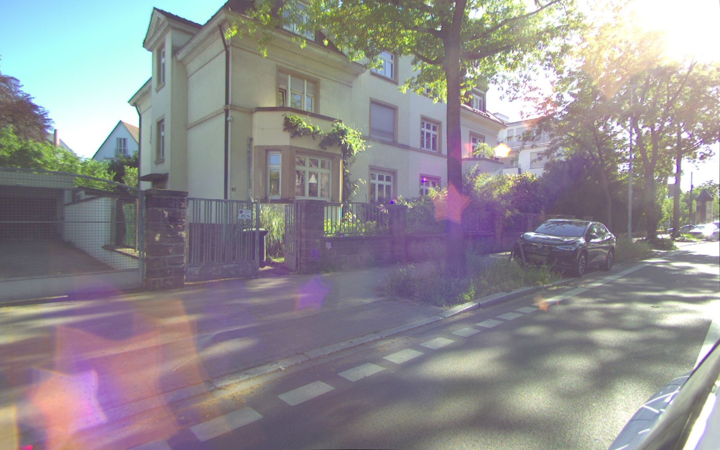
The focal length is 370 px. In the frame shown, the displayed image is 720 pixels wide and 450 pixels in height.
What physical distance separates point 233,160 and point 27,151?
858 inches

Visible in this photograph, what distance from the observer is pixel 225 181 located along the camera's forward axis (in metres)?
13.2

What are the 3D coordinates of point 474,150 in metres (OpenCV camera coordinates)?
(7.47, -4.24, 23.20)

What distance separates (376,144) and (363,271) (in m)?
9.96

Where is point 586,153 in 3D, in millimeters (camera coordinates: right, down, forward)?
(17768, -4964, 28552)

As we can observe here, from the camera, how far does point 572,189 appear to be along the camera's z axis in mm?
26037

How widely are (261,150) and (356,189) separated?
210 inches

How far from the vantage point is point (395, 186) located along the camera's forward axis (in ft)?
63.1

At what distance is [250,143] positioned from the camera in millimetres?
13617

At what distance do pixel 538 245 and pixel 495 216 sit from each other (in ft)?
22.1

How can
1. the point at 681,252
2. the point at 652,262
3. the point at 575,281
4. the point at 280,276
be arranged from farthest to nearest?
the point at 681,252
the point at 652,262
the point at 575,281
the point at 280,276

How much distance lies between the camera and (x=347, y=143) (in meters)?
14.7

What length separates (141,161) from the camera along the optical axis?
71.9ft

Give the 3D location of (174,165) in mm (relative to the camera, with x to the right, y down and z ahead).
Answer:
(-7700, -2257, 15889)

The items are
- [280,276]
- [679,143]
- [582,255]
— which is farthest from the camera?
[679,143]

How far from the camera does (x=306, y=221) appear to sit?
925 centimetres

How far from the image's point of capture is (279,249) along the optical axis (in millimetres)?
11862

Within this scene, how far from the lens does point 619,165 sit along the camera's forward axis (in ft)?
98.8

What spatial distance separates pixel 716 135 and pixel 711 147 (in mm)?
2908

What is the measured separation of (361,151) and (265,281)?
35.6ft

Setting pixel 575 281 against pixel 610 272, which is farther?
pixel 610 272

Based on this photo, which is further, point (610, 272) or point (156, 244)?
point (610, 272)

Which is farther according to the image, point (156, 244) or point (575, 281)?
point (575, 281)
